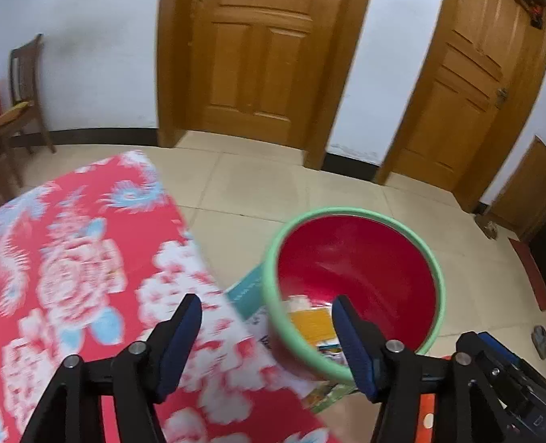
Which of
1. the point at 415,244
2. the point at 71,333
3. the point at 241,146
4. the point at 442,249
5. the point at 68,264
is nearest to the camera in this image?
the point at 71,333

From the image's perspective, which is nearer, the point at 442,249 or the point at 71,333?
the point at 71,333

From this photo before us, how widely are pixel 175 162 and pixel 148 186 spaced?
3.490 feet

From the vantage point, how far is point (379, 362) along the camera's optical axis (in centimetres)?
6.7

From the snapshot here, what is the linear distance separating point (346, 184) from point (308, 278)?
1.020 metres

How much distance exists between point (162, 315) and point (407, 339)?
1.018ft

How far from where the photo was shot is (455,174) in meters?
1.520

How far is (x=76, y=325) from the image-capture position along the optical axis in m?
0.157

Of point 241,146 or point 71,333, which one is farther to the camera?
point 241,146

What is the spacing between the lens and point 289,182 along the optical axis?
4.224 ft

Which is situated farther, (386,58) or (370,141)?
(370,141)

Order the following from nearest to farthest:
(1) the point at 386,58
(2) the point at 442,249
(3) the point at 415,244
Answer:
(3) the point at 415,244 → (1) the point at 386,58 → (2) the point at 442,249

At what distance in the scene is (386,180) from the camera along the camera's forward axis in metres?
1.493

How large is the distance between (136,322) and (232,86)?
1.442m

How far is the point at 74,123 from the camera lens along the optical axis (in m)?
1.188

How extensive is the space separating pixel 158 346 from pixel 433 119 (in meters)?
1.774

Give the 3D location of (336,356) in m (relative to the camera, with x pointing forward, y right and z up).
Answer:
(0.394, 0.118, -0.245)

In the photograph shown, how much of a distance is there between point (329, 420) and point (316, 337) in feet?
1.452

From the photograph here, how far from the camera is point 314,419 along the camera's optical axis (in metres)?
0.147

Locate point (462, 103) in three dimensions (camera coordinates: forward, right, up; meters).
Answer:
(1.138, 1.255, 0.809)

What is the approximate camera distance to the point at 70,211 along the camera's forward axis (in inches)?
9.72

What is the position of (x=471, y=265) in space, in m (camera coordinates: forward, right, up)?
(1.099, 1.172, -0.241)

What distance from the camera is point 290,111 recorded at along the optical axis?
1388mm
